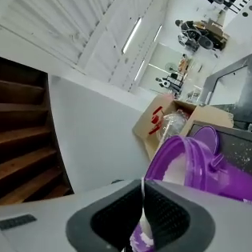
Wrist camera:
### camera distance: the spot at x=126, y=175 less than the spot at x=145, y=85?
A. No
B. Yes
B

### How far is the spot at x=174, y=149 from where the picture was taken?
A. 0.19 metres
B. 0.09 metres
A

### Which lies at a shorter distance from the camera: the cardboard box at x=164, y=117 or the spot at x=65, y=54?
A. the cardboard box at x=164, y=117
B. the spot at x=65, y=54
A

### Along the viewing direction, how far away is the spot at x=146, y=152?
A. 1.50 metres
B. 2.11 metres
A

